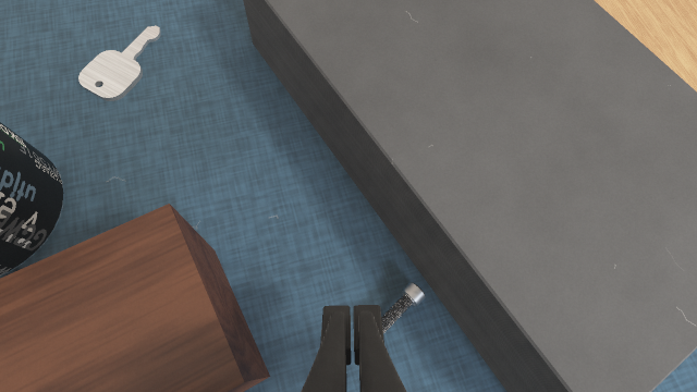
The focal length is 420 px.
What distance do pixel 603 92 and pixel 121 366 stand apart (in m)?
0.193

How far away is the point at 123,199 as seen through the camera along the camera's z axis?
194 mm

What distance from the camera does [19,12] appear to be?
232 mm

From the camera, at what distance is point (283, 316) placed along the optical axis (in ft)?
0.586

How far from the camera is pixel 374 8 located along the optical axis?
6.97 inches

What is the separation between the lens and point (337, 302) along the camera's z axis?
182 mm

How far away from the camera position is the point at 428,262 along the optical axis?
172 mm

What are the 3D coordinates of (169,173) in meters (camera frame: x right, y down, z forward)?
(-0.086, -0.011, 0.201)

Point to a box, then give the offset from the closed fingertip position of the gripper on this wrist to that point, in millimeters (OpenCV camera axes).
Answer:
(514, 172), offset (59, -46, 17)

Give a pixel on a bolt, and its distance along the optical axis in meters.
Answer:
(403, 305), 0.176 meters

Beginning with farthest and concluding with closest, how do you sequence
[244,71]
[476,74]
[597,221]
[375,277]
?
[244,71] → [375,277] → [476,74] → [597,221]

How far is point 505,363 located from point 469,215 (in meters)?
0.060

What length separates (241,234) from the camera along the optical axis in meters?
0.191

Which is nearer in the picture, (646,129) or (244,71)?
(646,129)

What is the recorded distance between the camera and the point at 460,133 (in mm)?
156

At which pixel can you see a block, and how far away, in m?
[127,316], 0.120 m

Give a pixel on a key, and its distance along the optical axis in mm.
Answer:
(117, 69), 218 mm

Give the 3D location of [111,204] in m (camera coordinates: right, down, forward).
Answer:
(-0.109, 0.004, 0.193)

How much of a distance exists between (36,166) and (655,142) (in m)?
0.247

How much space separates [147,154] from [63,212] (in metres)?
0.045

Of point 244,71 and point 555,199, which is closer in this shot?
point 555,199
